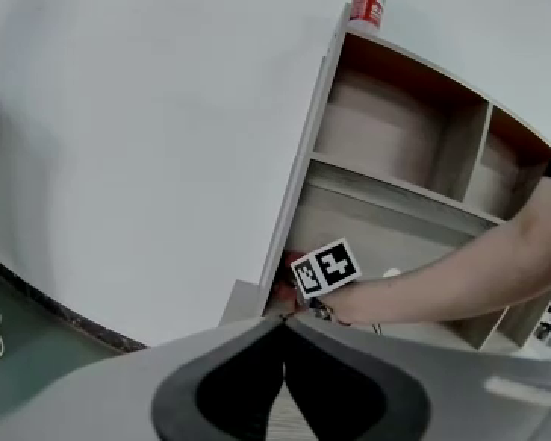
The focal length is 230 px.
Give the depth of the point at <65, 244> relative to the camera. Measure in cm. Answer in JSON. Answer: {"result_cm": 56.4}
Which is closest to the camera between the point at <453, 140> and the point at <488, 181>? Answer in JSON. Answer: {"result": "point at <453, 140>"}
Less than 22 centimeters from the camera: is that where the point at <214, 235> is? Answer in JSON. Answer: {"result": false}
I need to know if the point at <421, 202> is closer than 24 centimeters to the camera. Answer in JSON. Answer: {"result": false}
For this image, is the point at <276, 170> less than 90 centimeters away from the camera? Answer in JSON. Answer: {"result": true}
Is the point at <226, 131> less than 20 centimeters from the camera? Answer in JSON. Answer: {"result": false}
